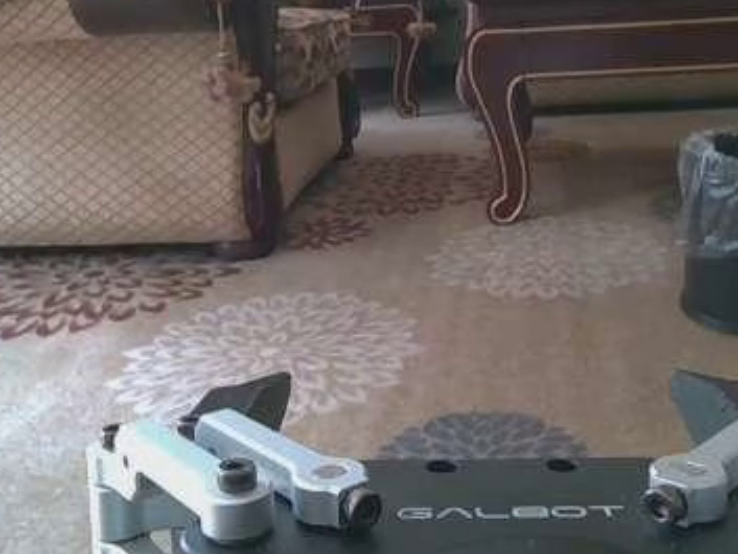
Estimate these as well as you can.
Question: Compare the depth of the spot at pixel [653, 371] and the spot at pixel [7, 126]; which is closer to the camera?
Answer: The spot at pixel [653, 371].

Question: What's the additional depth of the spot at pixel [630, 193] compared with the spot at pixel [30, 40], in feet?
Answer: 1.3 feet.

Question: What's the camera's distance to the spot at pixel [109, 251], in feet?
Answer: 5.9 feet.

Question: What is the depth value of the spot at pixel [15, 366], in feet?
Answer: 4.3 feet.

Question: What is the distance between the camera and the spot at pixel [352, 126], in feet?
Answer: 7.9 feet.

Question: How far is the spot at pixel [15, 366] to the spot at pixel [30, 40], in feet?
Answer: 1.9 feet.

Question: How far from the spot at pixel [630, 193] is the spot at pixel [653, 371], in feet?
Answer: 2.8 feet.

